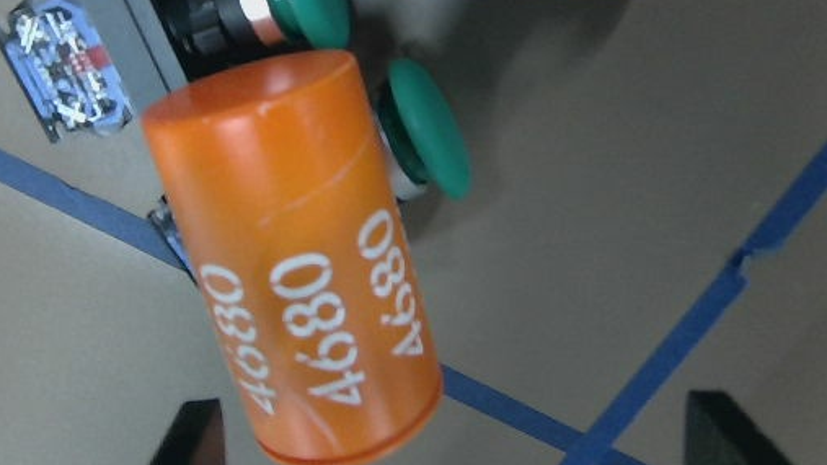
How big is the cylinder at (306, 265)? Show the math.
Actual size ≈ 8.6 cm
Edges: (240, 66), (371, 460)
Size in the image = sqrt((371 - 240)^2 + (460 - 66)^2) = 415 px
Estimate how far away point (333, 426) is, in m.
0.15
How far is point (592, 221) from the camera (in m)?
0.23
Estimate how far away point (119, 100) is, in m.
0.18
